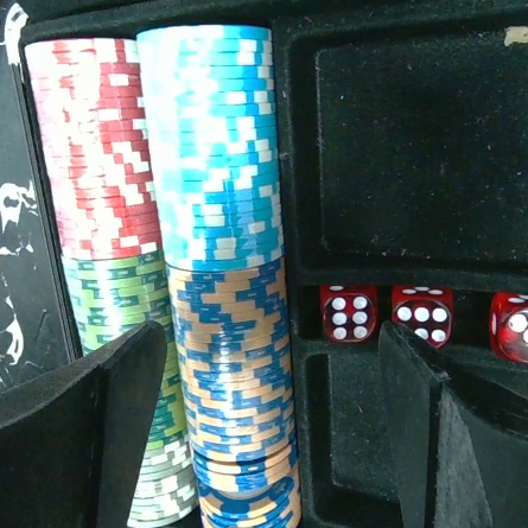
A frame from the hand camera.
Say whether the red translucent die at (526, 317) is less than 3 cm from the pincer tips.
no
